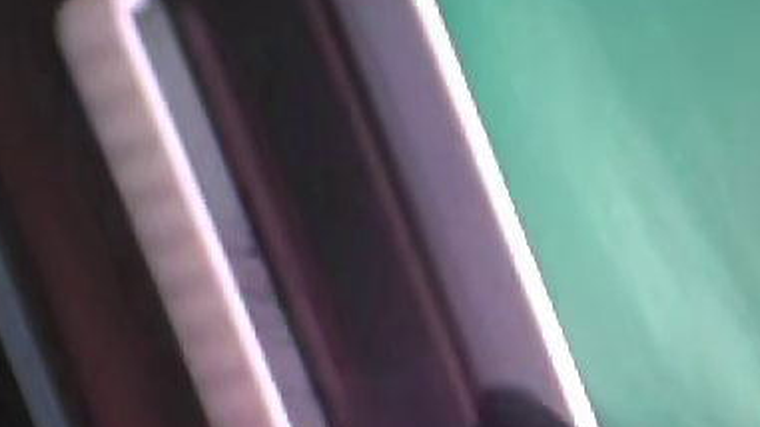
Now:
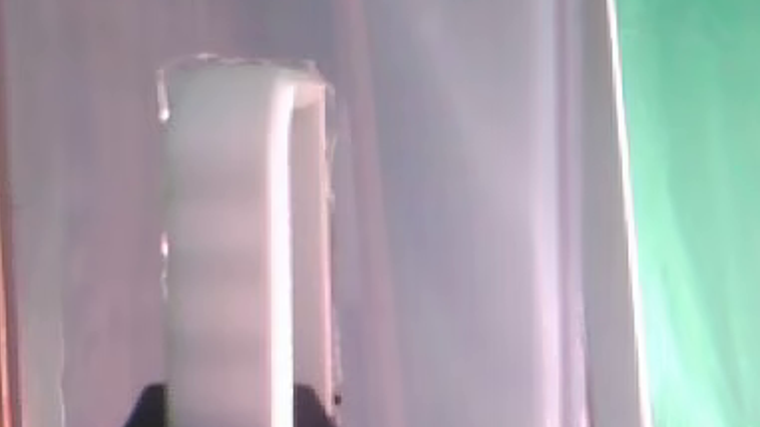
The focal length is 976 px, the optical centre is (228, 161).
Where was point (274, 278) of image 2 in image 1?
moved
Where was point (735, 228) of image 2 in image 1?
[700, 100]
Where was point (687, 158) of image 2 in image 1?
[618, 28]
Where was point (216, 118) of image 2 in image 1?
moved
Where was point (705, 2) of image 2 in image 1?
out of view
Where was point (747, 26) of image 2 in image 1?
out of view
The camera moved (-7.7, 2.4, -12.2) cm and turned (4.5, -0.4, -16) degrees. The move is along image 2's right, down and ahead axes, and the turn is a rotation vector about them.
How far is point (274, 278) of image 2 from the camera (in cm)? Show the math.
In image 1: it moved, so can't triangulate
Depth by eye ≈ 9.6 cm
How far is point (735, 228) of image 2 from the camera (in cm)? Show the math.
In image 1: (700, 100)
Lens distortion: small
Without the rotation = (700, 100) rotated by (-4.5, 0.4, 16) degrees = (698, 310)
Parallax in y = 310 - 228 = 82 px
Pixels from centre = 310 - 161 = 149 px
Depth = (focal length × move down - pixels from centre × move ahead) / parallax = (976 × 2.4 - 149 × (-12.2)) / 82 = (2342.4 - (-1817.8)) / 82 = 4160.2 / 82 = 50.7 cm
